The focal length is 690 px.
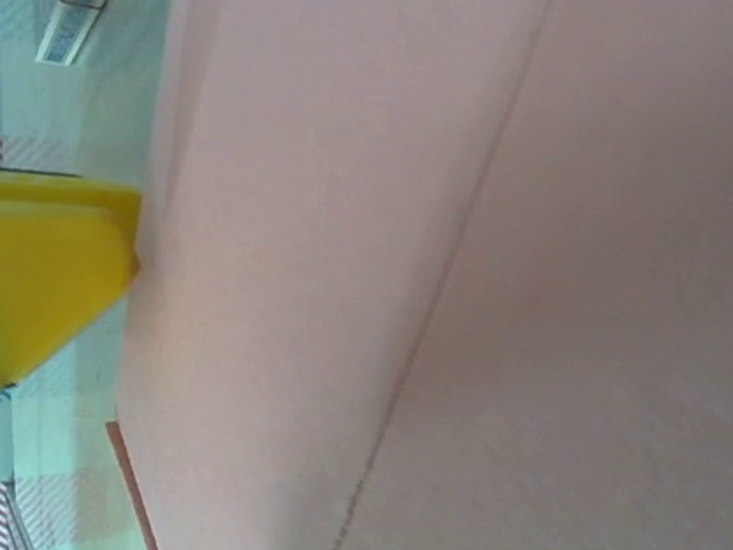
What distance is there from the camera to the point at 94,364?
0.36m

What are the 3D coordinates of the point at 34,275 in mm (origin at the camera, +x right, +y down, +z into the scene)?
(-62, 0, 128)

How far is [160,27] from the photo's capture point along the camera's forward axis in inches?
10.45

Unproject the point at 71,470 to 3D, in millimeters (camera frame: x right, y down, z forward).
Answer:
(-186, 123, 421)

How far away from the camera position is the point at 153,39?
27.3 centimetres

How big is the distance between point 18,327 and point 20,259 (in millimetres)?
13

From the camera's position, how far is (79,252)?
13.3 centimetres

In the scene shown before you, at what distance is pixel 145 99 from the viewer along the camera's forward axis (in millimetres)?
282

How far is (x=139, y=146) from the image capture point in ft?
0.95

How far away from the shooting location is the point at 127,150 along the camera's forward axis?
0.30 metres

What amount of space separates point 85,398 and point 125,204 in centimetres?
25.3

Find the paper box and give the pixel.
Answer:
[554,317]

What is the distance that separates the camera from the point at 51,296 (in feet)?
0.42
